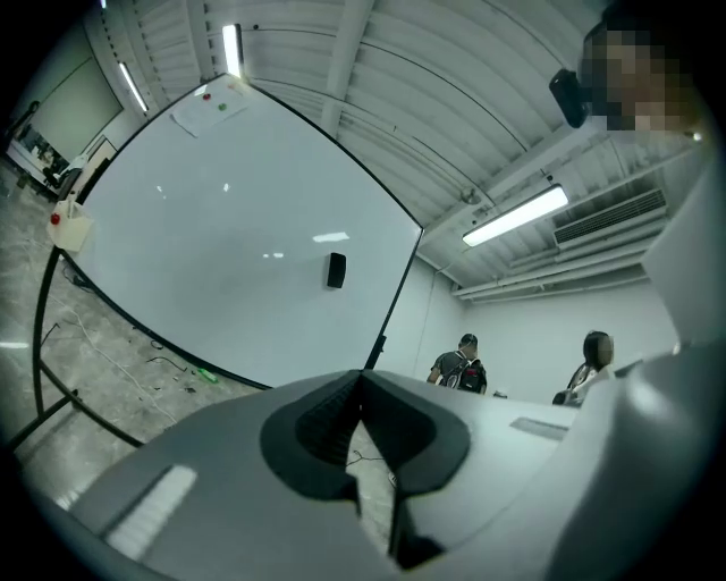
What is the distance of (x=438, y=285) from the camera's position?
2.645m

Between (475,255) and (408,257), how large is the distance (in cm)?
204.3

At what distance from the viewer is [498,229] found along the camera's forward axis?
1.324 m

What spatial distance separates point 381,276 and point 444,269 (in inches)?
91.79

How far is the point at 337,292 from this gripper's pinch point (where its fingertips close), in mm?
422

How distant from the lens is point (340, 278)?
20.48 inches

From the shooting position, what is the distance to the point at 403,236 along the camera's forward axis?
67.1 cm

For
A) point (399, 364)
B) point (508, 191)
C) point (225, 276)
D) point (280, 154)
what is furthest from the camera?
point (399, 364)

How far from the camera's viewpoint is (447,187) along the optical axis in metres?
1.529

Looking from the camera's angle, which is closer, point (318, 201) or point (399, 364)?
point (318, 201)

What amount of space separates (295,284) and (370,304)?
0.260 metres

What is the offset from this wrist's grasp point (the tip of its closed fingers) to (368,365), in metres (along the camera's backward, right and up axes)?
(-0.474, 0.014, -0.222)

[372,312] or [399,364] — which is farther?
[399,364]

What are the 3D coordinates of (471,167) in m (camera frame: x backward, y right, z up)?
(-1.202, 0.990, 1.109)

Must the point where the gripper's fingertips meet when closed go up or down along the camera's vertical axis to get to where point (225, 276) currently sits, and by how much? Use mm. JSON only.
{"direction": "up", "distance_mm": 86}

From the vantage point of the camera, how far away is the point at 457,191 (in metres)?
1.498

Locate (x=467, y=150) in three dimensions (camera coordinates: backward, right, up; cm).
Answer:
(-108.6, 90.6, 119.4)

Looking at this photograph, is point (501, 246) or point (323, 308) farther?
point (501, 246)

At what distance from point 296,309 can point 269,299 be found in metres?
0.079

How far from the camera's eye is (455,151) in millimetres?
1151

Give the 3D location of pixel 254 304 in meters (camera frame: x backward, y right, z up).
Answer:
(-0.395, -0.274, -0.039)

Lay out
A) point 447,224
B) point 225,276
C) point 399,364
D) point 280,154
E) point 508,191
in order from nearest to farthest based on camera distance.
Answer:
point 225,276, point 280,154, point 508,191, point 447,224, point 399,364

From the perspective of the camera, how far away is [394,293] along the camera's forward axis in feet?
2.111

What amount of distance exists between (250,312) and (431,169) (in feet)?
6.271

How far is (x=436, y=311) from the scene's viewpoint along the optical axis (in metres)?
2.555

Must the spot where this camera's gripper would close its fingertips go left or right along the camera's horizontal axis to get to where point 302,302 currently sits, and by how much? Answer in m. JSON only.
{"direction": "left", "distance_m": 0.176}

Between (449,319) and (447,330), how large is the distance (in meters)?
0.192
